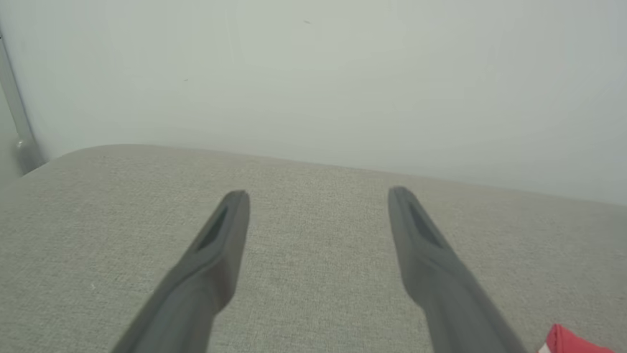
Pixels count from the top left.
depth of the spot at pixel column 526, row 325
I'd estimate 25.7 cm.

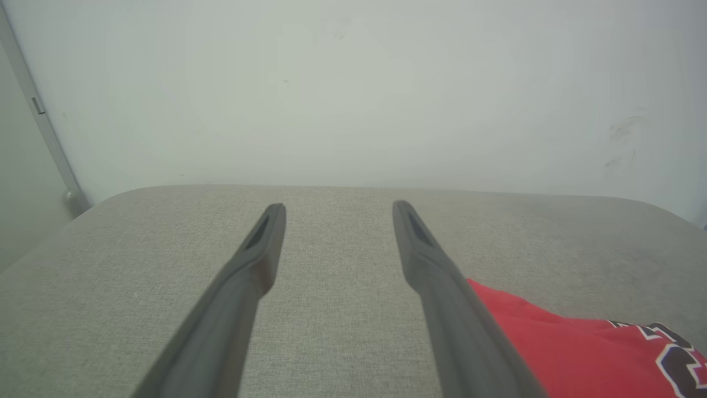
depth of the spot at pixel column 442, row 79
I'd estimate 59.7 cm.

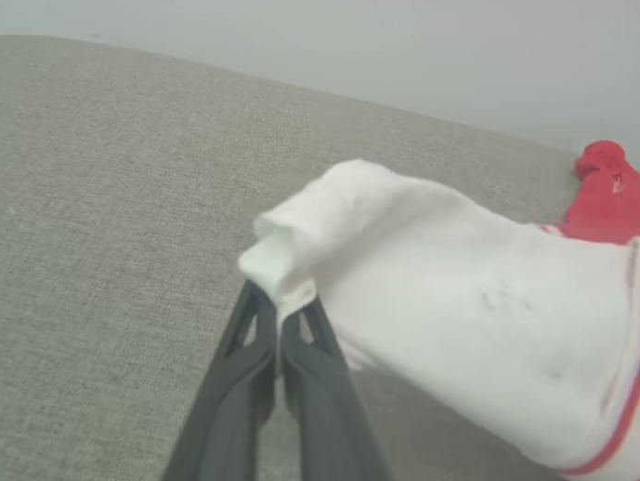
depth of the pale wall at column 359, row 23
I'd estimate 55.4 cm.

